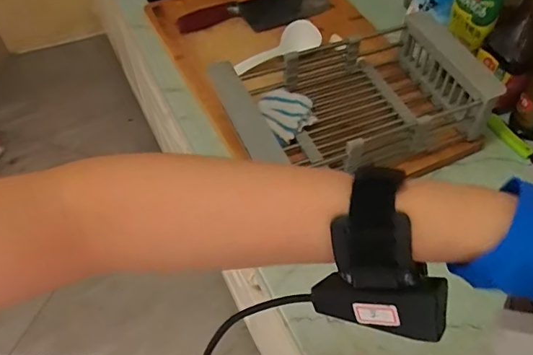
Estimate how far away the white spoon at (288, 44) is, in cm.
77.5
